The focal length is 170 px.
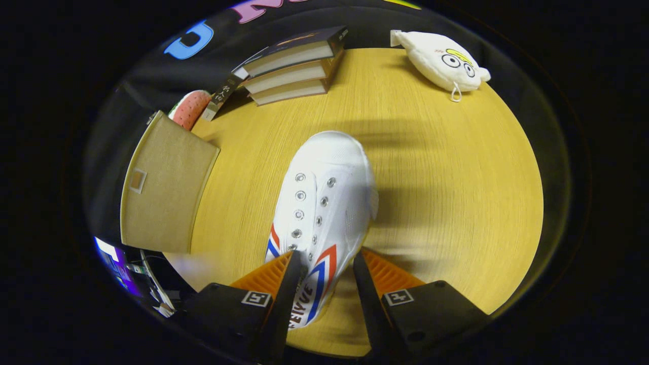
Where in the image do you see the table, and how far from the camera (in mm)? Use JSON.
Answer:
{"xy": [456, 192], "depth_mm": 144}

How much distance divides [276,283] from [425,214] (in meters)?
0.152

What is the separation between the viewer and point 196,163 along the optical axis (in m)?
0.241

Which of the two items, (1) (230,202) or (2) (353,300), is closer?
(2) (353,300)

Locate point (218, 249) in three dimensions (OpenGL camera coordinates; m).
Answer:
(-0.185, -0.117, -0.216)

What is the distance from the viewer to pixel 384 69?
24.3cm

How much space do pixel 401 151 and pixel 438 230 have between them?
0.359 ft

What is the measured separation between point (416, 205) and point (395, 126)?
0.384 feet

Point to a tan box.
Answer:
(162, 182)

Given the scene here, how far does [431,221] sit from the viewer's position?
145mm

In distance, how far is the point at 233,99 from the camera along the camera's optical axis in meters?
0.380

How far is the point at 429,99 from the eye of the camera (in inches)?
7.44

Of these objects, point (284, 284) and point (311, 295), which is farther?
point (311, 295)

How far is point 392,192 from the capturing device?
16.7 centimetres

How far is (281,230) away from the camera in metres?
0.142

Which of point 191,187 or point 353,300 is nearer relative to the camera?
point 353,300

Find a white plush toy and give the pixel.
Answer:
(440, 61)

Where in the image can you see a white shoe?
[324, 213]

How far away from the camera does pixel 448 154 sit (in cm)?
15.9

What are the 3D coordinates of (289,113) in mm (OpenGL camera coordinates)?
(-70, 151, -259)

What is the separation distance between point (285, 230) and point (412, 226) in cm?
12.4
